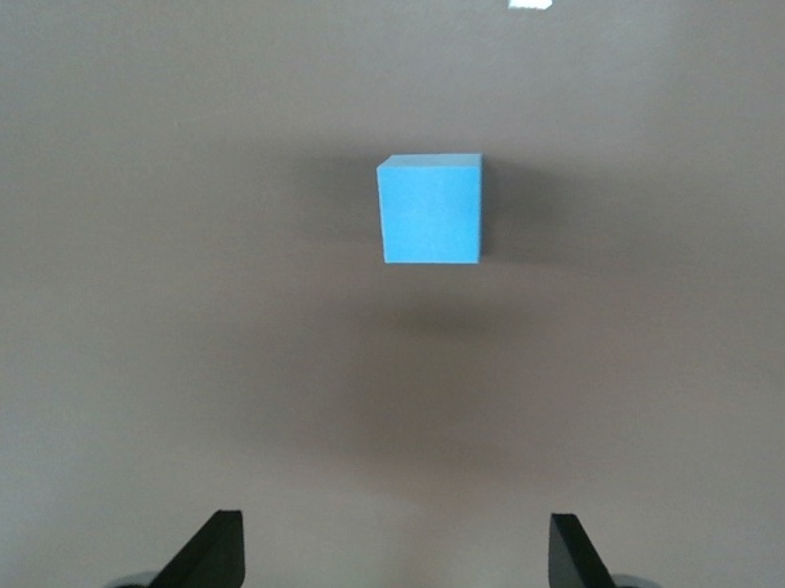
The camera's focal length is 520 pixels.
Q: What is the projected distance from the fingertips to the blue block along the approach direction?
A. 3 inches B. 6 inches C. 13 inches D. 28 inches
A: B.
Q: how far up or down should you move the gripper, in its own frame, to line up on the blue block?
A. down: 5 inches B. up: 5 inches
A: B.
